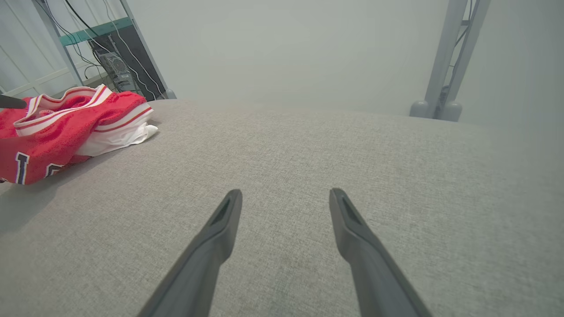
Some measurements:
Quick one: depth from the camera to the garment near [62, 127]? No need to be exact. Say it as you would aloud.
Twenty-seven centimetres.
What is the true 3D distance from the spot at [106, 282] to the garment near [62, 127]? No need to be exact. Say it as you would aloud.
Twenty-three centimetres.
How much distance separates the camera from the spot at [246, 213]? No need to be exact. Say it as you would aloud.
Eighteen centimetres.
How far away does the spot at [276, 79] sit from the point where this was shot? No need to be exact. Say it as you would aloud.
Sixty-eight centimetres.
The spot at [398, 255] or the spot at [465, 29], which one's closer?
The spot at [398, 255].
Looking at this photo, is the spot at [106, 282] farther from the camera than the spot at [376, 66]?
No.
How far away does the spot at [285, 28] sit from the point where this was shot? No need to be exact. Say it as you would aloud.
Fifty-eight centimetres.
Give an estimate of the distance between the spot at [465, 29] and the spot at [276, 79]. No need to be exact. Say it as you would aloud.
Forty-seven centimetres.
